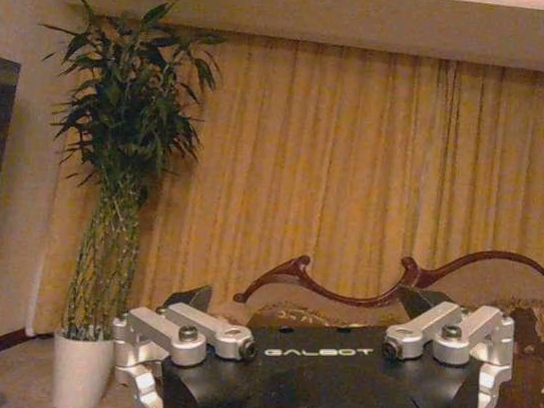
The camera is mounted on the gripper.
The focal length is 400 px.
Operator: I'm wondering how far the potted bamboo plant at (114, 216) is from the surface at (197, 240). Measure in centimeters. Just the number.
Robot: 73
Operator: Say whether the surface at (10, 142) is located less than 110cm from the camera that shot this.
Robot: Nope
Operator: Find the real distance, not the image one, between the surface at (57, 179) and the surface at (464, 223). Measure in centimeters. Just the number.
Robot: 280
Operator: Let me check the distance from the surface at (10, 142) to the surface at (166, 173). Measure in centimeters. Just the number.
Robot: 91
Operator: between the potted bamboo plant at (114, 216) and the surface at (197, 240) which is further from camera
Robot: surface at (197, 240)
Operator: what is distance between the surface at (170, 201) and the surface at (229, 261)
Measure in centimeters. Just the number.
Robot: 58
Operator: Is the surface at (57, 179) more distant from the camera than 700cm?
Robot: Nope
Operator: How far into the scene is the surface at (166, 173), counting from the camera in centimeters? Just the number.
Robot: 266
